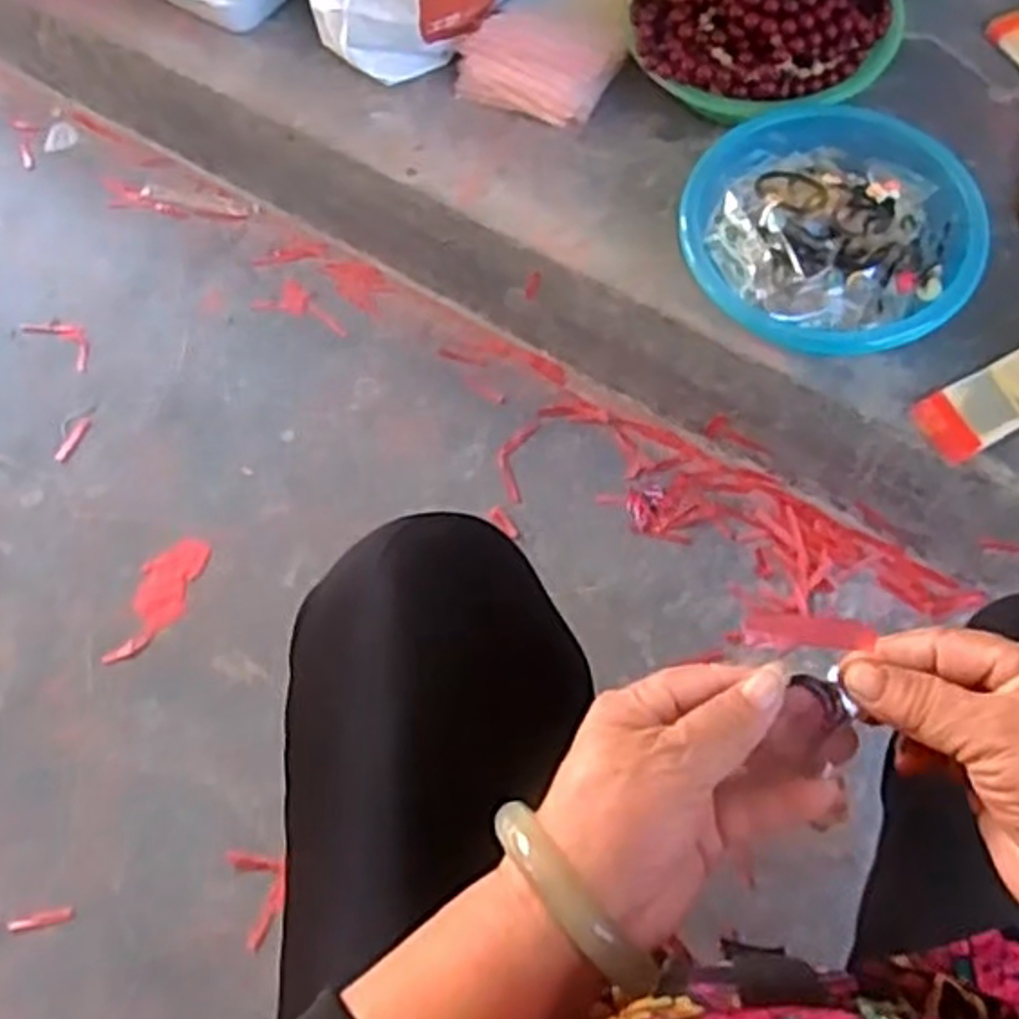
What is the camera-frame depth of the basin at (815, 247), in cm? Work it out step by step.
Opposite edges: (677, 230), (990, 230)
Real size across the line of sight ≈ 25.1 cm
Size in pixels = 990 − 677 = 313 px
Focal length ≈ 1020 px
Distance from the camera = focal length × real size ÷ size in pixels = 1020 × 25.1 ÷ 313 = 81.8 cm
